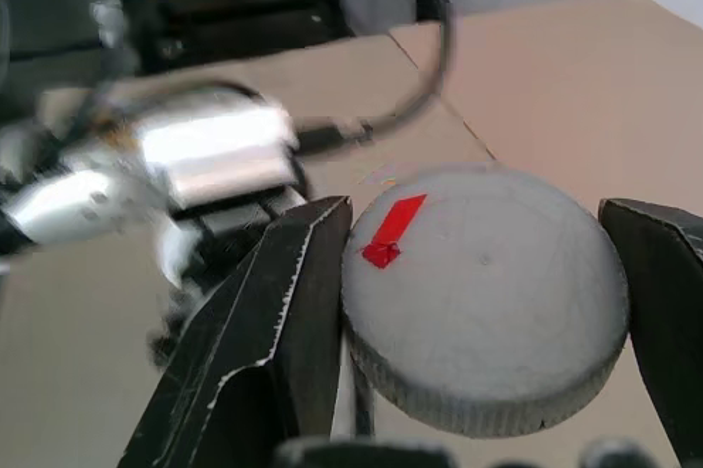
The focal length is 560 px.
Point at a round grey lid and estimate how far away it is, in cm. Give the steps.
Position in the image: (486, 318)
Opposite edges: (343, 300), (627, 300)
Size in the image = 627 - 343 = 284 px
Real size ≈ 4.2 cm
Depth = focal length * real size / size in the image = 560 * 4.2 / 284 = 8.3 cm
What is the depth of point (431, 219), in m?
0.10
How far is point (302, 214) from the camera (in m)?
0.09
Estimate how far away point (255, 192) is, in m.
0.21
